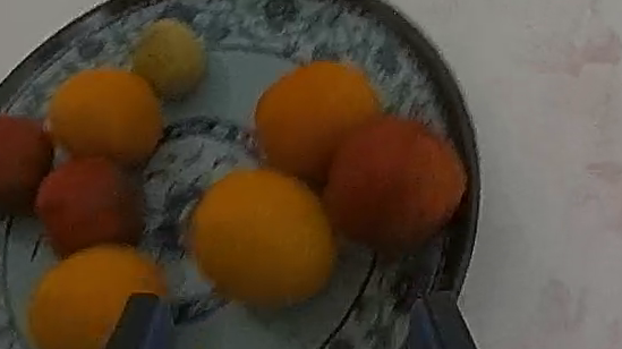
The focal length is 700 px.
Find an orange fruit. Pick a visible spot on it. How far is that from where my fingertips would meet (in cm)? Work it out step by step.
Where the fingertips would meet: pixel (303, 323), depth ≈ 12.9 cm
Orange fruit: pixel (265, 243), depth ≈ 15.9 cm
Ahead = object depth − fingertip depth = 15.9 − 12.9 = 3.0 cm
Right of the fingertips ≈ -0.8 cm
Down from the fingertips ≈ -1.1 cm
Distance = √(ahead² + right² + down²) = √(3.0² + (-0.8)² + (-1.1)²) = 3.3 cm
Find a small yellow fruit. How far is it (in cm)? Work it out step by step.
Location: (170, 59)
Opposite edges: (143, 31), (199, 84)
Size in the image = √((199 − 143)² + (84 − 31)²) = 77 px
Real size ≈ 2.5 cm
Distance from the camera = focal length × real size ÷ size in the image = 700 × 2.5 ÷ 77 = 22.7 cm
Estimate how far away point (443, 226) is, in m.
0.166
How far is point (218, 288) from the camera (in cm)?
16.8
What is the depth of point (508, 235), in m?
0.177
